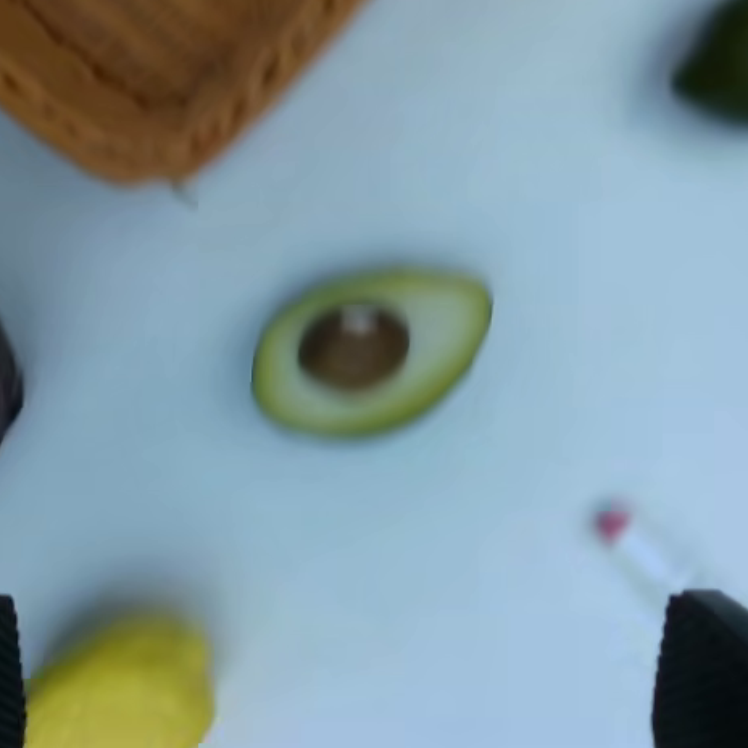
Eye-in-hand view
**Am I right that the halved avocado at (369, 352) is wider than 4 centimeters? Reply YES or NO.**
YES

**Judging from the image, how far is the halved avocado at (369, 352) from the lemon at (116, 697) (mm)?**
About 146 millimeters.

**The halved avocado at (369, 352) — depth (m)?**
About 0.338 meters.

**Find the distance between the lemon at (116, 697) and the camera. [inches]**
The lemon at (116, 697) sits about 13.2 inches away.

